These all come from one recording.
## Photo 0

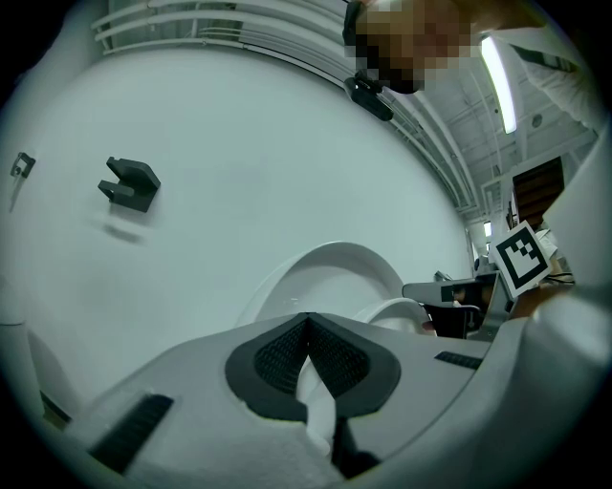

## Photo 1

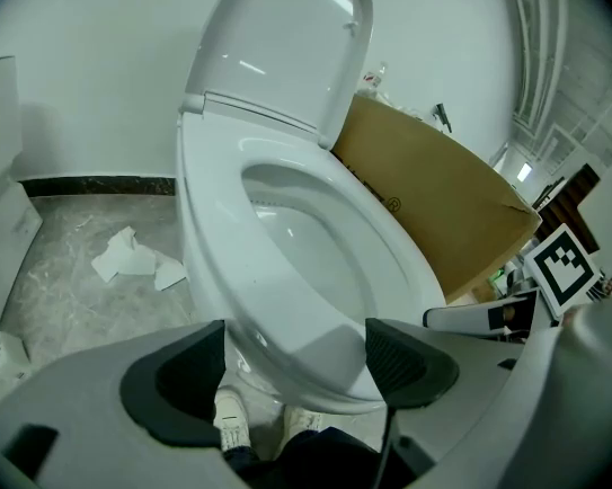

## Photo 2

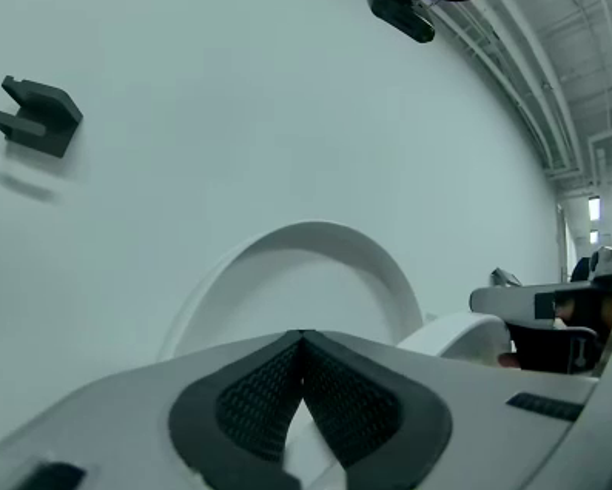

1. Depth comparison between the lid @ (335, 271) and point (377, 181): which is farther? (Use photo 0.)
Point (377, 181).
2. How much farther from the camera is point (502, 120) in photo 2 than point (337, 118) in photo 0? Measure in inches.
24.1 inches.
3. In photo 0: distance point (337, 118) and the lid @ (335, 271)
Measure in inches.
~37.1 inches.
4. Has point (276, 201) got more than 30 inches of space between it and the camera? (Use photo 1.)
Nope.
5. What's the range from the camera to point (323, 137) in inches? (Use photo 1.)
~16.7 inches.
